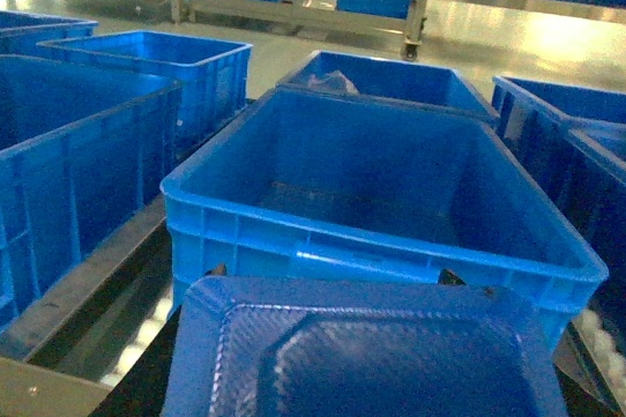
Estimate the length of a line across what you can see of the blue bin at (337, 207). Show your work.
Actual size ≈ 31.4 cm
Edge pixels: (161, 187), (579, 236)
Apparent size = √((579 - 161)² + (236 - 187)²) = 421 px
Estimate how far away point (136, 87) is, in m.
0.71
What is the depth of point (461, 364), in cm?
6.2
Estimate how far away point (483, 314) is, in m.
0.07
